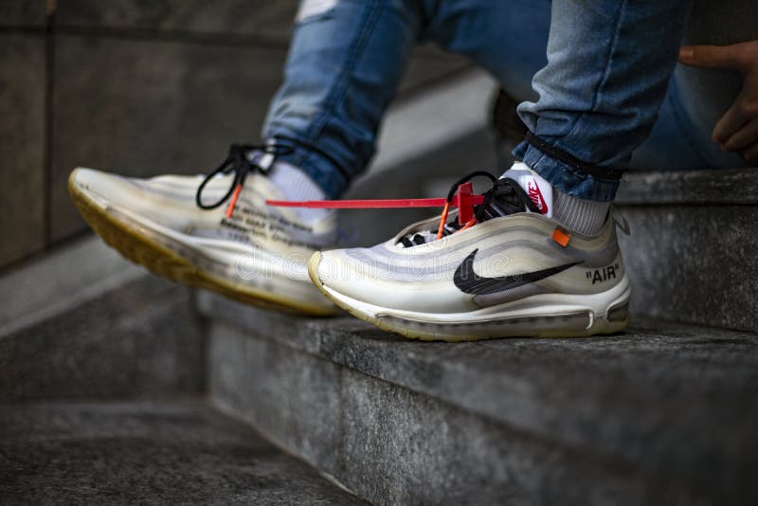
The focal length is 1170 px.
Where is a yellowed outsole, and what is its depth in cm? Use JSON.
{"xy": [424, 334], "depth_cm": 104.0}
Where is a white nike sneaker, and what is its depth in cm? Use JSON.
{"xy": [485, 274], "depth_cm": 103.7}
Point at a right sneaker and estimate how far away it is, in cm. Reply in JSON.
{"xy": [210, 234], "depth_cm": 123.4}
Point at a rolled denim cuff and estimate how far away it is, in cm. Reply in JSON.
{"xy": [567, 175], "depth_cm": 104.5}
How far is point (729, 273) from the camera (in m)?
1.16
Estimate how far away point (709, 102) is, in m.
1.16
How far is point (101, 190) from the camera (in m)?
1.21
